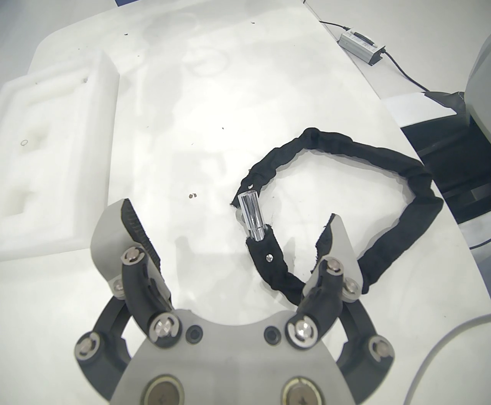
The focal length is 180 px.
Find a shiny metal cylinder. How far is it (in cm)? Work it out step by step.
Location: (247, 200)
Edge pixels: (246, 191), (260, 240)
Apparent span = √((260 − 246)² + (240 − 191)²) = 51 px
True span ≈ 4.8 cm
Depth = focal length × true span / apparent span = 180 × 4.8 / 51 = 16.9 cm
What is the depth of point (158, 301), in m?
0.071
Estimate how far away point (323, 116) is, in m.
0.249
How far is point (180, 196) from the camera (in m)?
0.226
